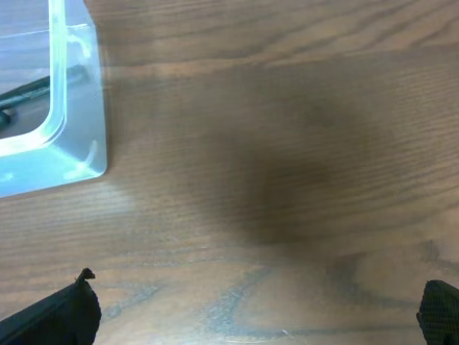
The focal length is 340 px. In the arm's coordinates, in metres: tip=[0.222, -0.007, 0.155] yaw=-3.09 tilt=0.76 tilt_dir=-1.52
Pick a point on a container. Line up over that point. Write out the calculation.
Container: pixel (22, 38)
Spot straight below the gripper: (255, 304)
Gap right in the picture ≈ -0.228 m
Gap up in the picture ≈ 0.239 m
Picture right, in the arm's axes = (cos(yaw), sin(yaw)) = (cos(-3.09), sin(-3.09)) = (-0.999, -0.052)
Picture up, in the arm's axes = (-sin(yaw), cos(yaw)) = (0.052, -0.999)
Move = gap right × picture right + gap up × picture up = -0.228 × (-0.999, -0.052) + 0.239 × (0.052, -0.999) = (0.240, -0.227) m
New position = tip + move = (0.222, -0.007) + (0.240, -0.227) = (0.462, -0.234) m
Length of the move = √(0.240² + (-0.227)²) = 0.330 m
Lined up before the move (within 0.02 m)? 0.330 ≥ 0.02, so no
